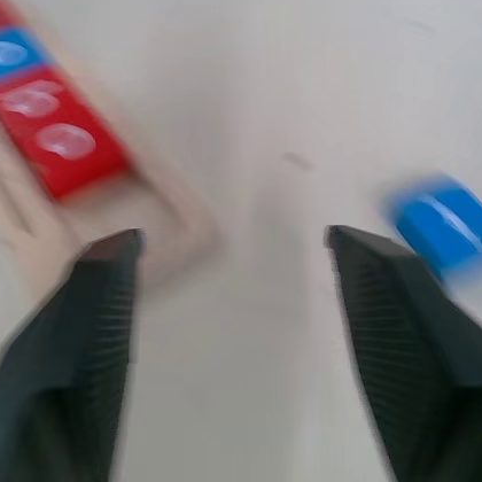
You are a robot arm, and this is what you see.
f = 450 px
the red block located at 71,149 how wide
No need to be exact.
Just about 0.03 m.

